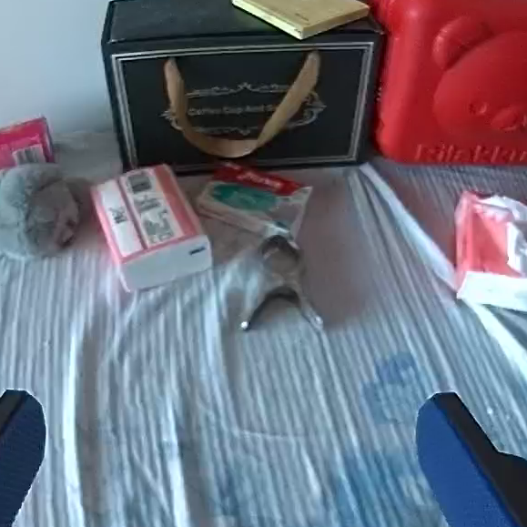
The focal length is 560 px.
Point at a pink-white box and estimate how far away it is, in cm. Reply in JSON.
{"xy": [154, 224], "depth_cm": 52.7}
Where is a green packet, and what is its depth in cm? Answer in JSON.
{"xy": [254, 197], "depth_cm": 59.5}
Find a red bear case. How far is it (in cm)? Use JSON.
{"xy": [494, 69], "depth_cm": 51.0}
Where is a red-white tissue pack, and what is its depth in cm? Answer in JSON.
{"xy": [499, 251], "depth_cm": 49.4}
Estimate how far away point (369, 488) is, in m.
0.410
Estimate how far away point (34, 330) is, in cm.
51.0
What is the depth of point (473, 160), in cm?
62.0
